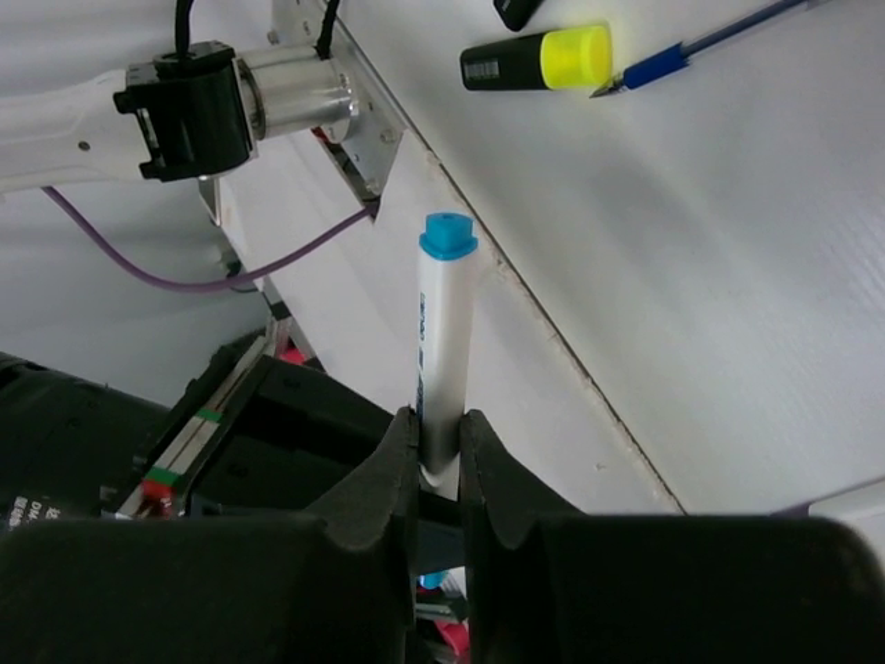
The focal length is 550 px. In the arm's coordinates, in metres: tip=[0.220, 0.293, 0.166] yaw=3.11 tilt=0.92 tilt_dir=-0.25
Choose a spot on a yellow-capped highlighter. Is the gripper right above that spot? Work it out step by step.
Yellow-capped highlighter: pixel (560, 58)
Spot straight below the gripper: (768, 224)
Gap right in the picture ≈ -0.116 m
Gap up in the picture ≈ 0.049 m
Picture right, in the arm's axes = (cos(yaw), sin(yaw)) = (cos(3.11), sin(3.11)) = (-1.000, 0.032)
Picture up, in the arm's axes = (-sin(yaw), cos(yaw)) = (-0.032, -1.000)
Move = gap right × picture right + gap up × picture up = -0.116 × (-1.000, 0.032) + 0.049 × (-0.032, -1.000) = (0.114, -0.053) m
Goal = tip + move = (0.220, 0.293) + (0.114, -0.053) = (0.334, 0.240) m
Length of the move = √(0.114² + (-0.053)²) = 0.126 m
Lined up (within 0.02 m)? 0.126 ≥ 0.02, so no
